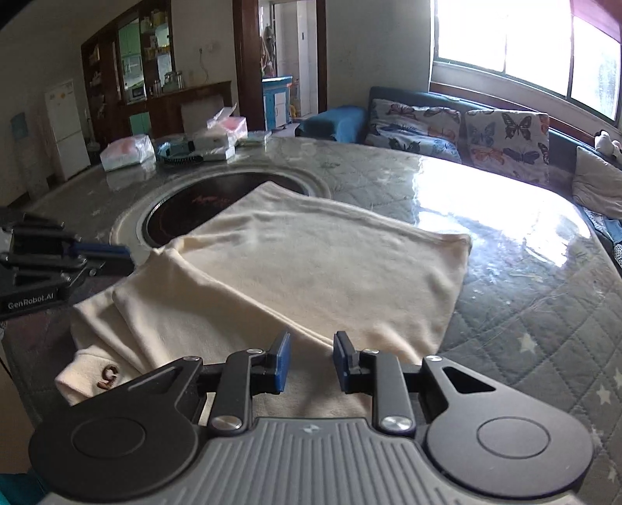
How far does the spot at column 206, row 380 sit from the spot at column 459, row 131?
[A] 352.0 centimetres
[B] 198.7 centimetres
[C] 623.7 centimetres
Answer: B
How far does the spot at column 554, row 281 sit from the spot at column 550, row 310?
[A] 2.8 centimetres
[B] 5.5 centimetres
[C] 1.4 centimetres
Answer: B
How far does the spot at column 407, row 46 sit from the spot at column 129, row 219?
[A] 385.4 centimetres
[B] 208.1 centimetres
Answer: B
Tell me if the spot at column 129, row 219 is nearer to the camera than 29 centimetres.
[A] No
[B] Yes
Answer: A
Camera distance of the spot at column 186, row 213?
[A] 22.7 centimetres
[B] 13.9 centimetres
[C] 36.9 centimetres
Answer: C
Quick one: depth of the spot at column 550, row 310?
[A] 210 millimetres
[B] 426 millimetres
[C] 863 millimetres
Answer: A
